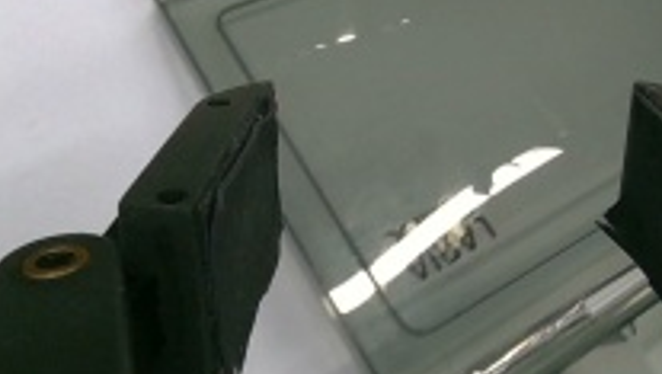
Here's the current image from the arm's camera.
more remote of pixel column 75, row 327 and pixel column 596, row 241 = pixel column 596, row 241
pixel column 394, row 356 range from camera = 18.0 cm
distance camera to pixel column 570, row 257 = 19.6 cm
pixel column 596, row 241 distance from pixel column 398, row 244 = 6.0 cm
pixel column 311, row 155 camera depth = 19.5 cm
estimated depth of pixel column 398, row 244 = 19.1 cm
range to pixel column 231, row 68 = 19.9 cm
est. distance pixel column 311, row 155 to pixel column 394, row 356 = 5.8 cm
